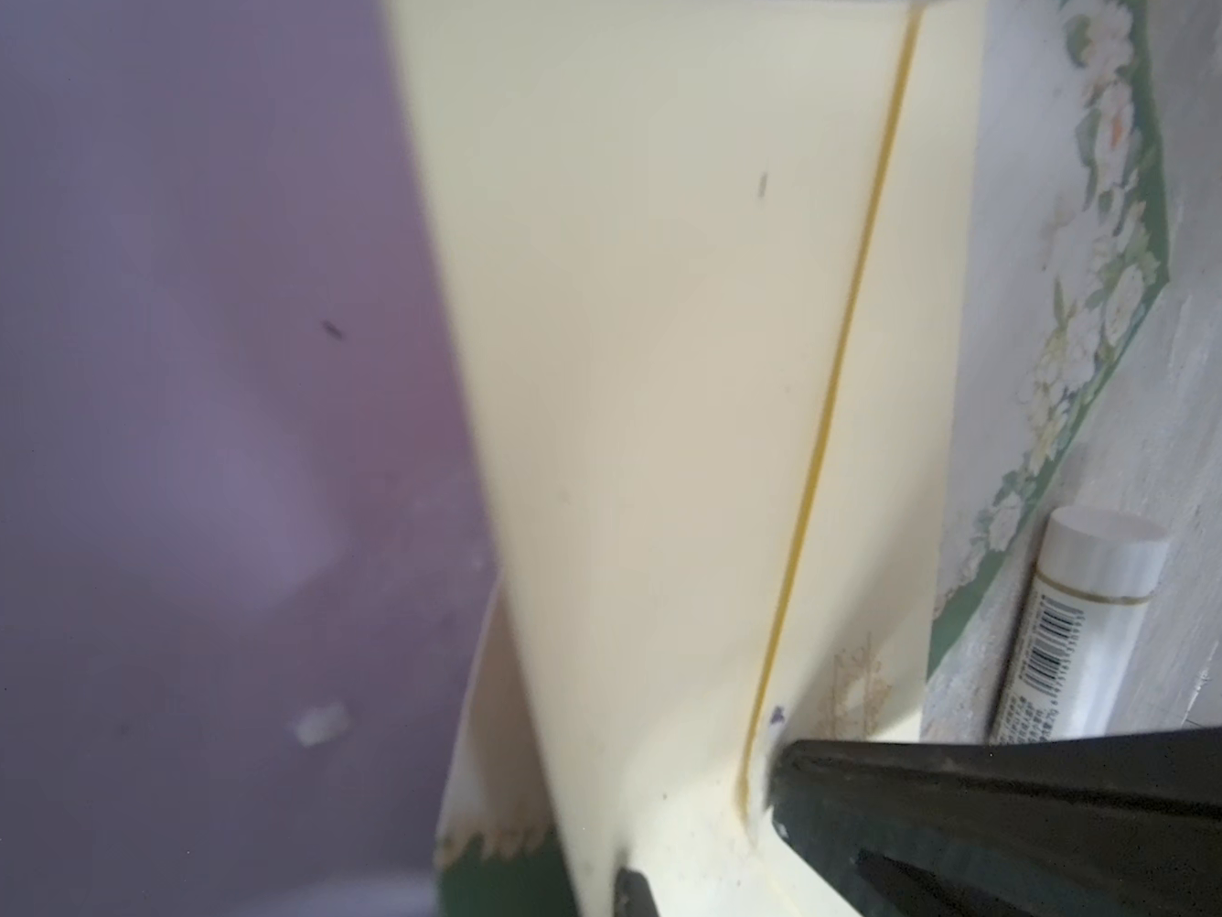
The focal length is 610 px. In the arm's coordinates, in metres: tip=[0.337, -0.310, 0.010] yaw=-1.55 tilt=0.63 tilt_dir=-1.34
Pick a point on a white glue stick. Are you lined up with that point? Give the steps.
White glue stick: pixel (1104, 552)
Spot straight below the gripper: (579, 886)
Error right in the picture ≈ 0.157 m
Error up in the picture ≈ 0.022 m
Picture right, in the arm's axes = (cos(yaw), sin(yaw)) = (cos(-1.55), sin(-1.55)) = (0.021, -1.000)
Picture up, in the arm's axes = (-sin(yaw), cos(yaw)) = (1.000, 0.021)
Move = error right × picture right + error up × picture up = 0.157 × (0.021, -1.000) + 0.022 × (1.000, 0.021) = (0.025, -0.157) m
Target = tip + move = (0.337, -0.310) + (0.025, -0.157) = (0.362, -0.467) m
Length of the move = √(0.025² + (-0.157)²) = 0.159 m
Lined up (within 0.02 m)? 0.159 ≥ 0.02, so no
